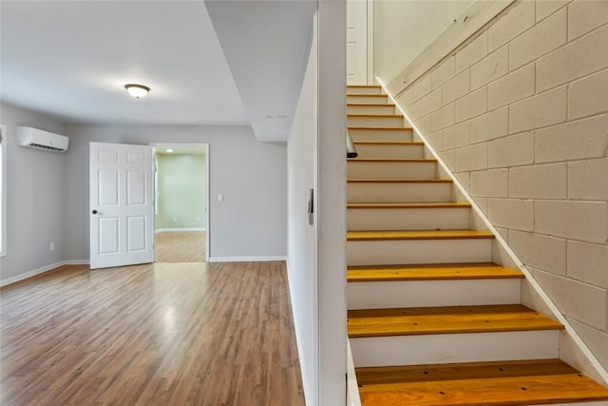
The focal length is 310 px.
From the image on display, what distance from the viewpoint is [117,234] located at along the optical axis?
5.05 m

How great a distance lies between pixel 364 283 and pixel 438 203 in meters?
0.97

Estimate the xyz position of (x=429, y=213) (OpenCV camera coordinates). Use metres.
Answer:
(0.85, 0.07, 2.10)

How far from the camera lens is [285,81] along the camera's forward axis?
2285 mm

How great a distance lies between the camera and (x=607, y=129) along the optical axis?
1189 mm

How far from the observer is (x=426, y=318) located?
152 cm

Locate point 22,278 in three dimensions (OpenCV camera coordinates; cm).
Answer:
(-398, 106, 438)

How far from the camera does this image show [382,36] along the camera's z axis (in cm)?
412

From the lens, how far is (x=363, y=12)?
14.4 feet

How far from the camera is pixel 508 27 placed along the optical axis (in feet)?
5.69

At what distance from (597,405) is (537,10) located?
1749 millimetres

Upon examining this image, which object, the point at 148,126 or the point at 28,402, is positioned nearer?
the point at 28,402

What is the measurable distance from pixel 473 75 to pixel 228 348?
264cm

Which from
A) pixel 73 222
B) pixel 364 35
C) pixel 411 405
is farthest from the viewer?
pixel 73 222

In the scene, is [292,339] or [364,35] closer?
[292,339]

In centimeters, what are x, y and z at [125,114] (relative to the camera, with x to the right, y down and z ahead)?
(-272, -135, 473)

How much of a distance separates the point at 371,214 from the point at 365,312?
69cm

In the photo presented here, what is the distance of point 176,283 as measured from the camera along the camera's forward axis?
416 cm

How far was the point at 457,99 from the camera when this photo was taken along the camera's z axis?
7.32 ft

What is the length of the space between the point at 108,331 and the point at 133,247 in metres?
2.77

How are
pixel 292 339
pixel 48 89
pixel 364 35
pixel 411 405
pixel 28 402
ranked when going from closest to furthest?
1. pixel 411 405
2. pixel 28 402
3. pixel 292 339
4. pixel 48 89
5. pixel 364 35

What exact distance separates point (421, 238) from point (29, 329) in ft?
11.1
